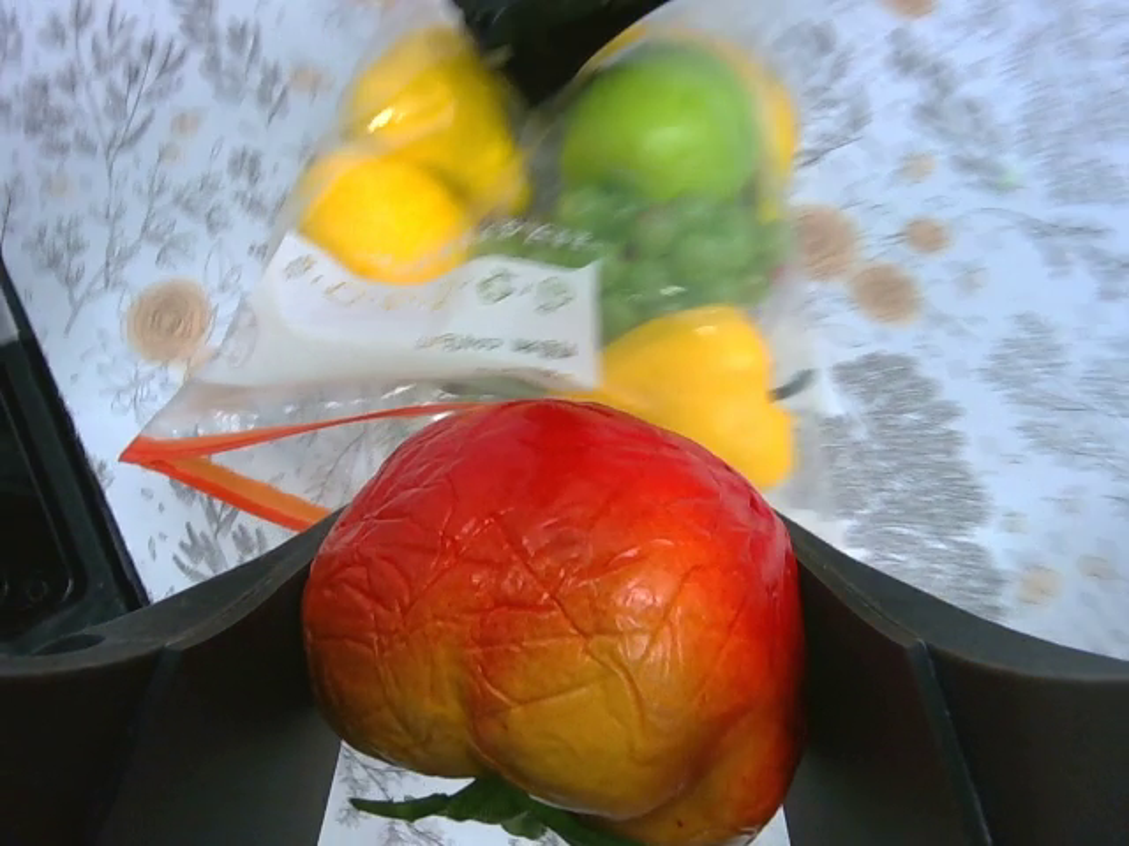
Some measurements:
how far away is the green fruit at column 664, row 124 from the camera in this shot Somewhere near 0.266 metres.
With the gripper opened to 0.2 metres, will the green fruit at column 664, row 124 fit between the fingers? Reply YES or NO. YES
